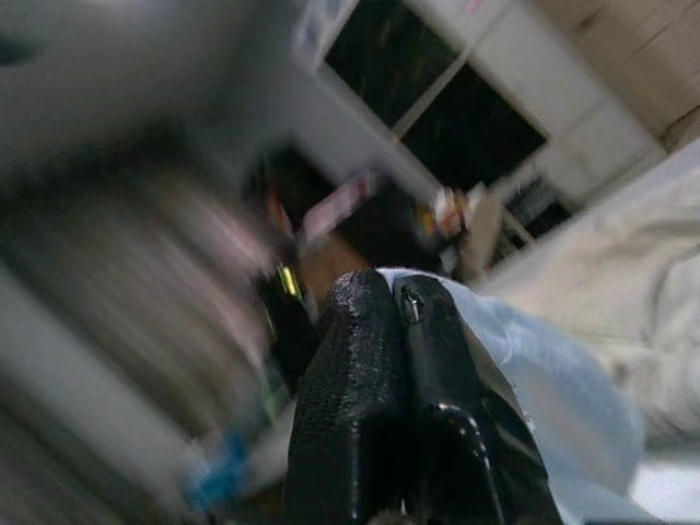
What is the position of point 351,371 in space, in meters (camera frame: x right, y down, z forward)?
(0.000, 0.016, 0.064)

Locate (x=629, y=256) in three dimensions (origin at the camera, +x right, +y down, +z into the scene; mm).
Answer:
(371, -10, 582)

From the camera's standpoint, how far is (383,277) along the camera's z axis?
0.09 metres

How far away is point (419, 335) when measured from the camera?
0.07 meters

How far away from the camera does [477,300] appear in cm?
11.1

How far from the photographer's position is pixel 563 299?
604 mm

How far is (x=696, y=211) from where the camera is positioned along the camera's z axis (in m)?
0.52

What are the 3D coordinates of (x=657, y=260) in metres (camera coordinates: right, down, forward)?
(0.372, -0.004, 0.528)

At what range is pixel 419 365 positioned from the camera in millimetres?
65

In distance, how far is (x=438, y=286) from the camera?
0.09 metres

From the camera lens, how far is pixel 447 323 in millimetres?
73

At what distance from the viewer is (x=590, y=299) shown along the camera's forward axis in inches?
21.75

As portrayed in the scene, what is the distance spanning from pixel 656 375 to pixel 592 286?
0.23 metres
